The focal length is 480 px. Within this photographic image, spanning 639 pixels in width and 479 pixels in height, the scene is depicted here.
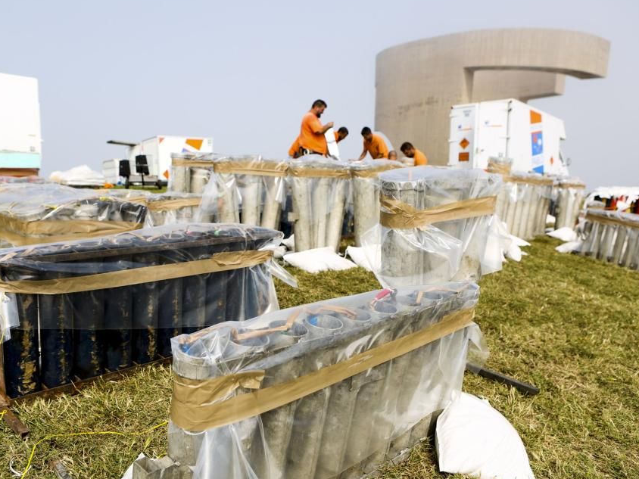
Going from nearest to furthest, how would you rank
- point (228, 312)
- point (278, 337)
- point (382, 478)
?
point (278, 337), point (382, 478), point (228, 312)

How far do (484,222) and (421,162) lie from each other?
587 cm

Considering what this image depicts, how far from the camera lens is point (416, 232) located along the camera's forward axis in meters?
4.17

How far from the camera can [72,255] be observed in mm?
2889

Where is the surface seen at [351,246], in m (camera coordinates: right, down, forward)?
(0.51, 0.11, 7.59)

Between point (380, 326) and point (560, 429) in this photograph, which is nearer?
point (380, 326)

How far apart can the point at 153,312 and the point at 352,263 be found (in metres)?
3.62

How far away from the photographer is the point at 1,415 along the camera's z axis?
8.66 feet

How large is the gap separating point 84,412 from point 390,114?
105 feet

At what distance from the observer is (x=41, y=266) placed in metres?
2.77

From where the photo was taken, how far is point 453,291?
2.52 metres

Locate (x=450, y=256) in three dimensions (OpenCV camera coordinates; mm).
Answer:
(1164, 148, 4276)

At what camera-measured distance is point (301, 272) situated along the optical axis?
19.9 ft

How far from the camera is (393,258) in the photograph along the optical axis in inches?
168

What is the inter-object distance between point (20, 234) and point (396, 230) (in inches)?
124

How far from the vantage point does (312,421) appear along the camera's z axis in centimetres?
195

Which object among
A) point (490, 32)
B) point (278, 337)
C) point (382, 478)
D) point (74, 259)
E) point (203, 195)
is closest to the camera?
point (278, 337)

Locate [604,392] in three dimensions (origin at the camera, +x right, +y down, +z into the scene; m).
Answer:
(2.06, 1.11, 3.53)

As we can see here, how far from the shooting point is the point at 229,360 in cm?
163

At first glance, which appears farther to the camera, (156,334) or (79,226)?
(79,226)

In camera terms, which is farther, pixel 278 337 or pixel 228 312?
pixel 228 312

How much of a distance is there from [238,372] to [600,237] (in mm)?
8729

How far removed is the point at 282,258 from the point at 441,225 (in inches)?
118
